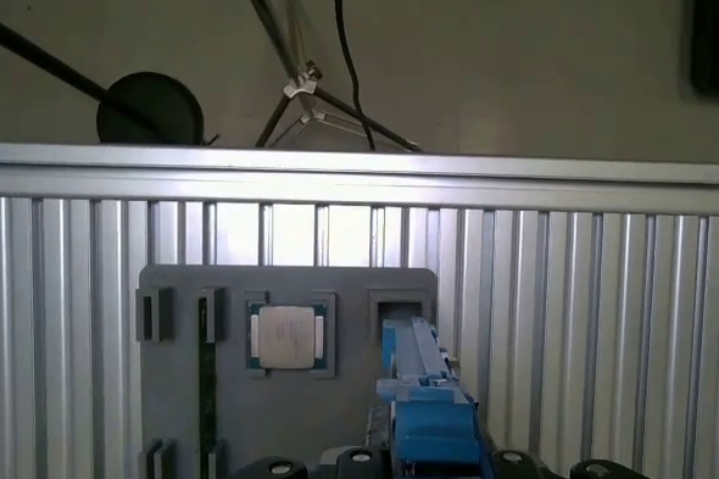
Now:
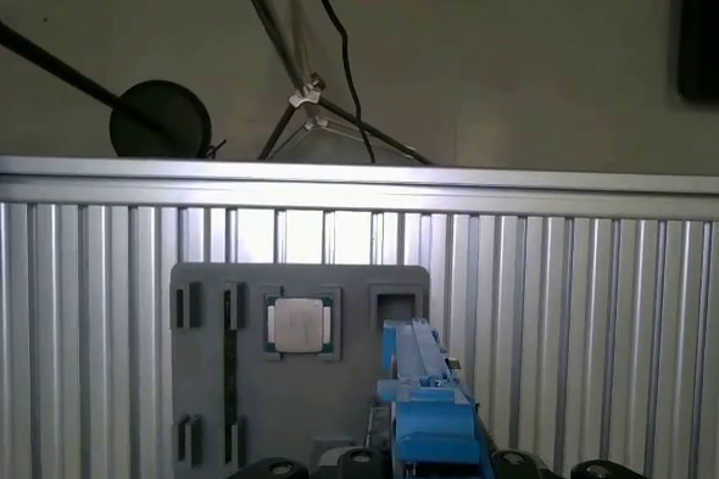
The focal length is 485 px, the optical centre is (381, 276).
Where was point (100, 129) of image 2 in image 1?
[87, 125]
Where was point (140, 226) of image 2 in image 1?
[104, 222]
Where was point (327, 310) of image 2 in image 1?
[319, 319]
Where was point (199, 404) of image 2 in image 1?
[171, 427]
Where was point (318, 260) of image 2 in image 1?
[310, 261]
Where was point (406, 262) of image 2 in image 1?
[411, 264]
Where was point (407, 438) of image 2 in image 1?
on the gripper
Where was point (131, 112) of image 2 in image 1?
[120, 107]
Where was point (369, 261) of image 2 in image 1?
[369, 263]
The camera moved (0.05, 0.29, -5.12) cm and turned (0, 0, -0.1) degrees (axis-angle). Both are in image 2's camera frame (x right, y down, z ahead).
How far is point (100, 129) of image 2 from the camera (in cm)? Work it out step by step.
In image 1: (87, 125)
Lens distortion: small
Without the rotation = (87, 125) rotated by (0, 0, 0.1) degrees = (87, 124)
Shift in x = 87 − 100 = -13 px
Pixels from centre = 87 − 381 = -294 px
Depth = (focal length × move right − pixels from centre × move ahead) / shift = (485 × 0.05 − (-294) × (-5.12)) / (-13) = (24.25 − 1505.28) / (-13) = -1481.03 / (-13) = 113.9 cm
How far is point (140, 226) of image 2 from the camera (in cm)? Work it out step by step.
In image 1: (104, 222)
Lens distortion: small
Without the rotation = (104, 222) rotated by (0, 0, 0.1) degrees = (104, 222)
Shift in x = 104 − 140 = -36 px
Pixels from centre = 104 − 381 = -277 px
Depth = (focal length × move right − pixels from centre × move ahead) / shift = (485 × 0.05 − (-277) × (-5.12)) / (-36) = (24.25 − 1418.24) / (-36) = -1393.99 / (-36) = 38.7 cm
